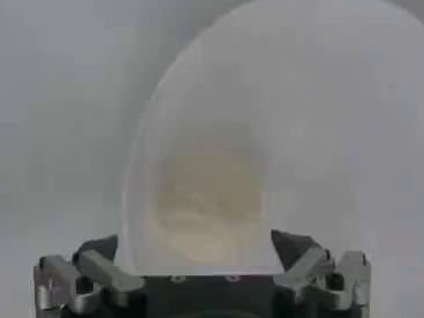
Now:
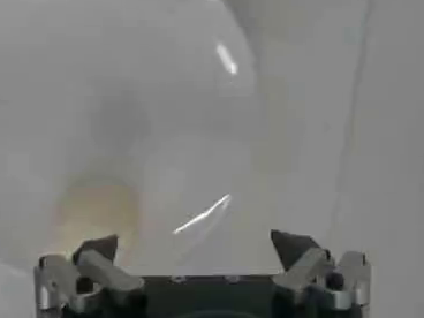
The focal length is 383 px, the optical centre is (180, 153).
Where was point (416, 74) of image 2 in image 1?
out of view
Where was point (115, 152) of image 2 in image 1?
[326, 244]
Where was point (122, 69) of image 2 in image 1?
[336, 148]
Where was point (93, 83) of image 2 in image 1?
[305, 165]
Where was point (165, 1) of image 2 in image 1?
[388, 69]
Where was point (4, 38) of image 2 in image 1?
[217, 121]
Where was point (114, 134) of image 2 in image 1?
[325, 223]
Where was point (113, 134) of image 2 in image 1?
[324, 223]
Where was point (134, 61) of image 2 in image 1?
[349, 139]
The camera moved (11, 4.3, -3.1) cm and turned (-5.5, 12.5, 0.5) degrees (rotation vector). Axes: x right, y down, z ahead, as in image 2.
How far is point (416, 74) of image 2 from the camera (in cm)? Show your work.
In image 1: out of view, so can't triangulate
Estimated depth ≈ 44.3 cm
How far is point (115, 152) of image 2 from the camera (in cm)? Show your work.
In image 1: (326, 244)
Lens distortion: small
Corrected for the turn = (326, 244) rotated by (5.5, -12.5, -0.5) degrees = (235, 201)
Parallax in x = 235 - 115 = 120 px
Pixels from centre = 235 - 180 = 55 px
Depth = (focal length × move right - pixels from centre × move ahead) / parallax = (383 × 11 - 55 × (-3.1)) / 120 = (4213 - (-170.5)) / 120 = 4383.5 / 120 = 36.5 cm
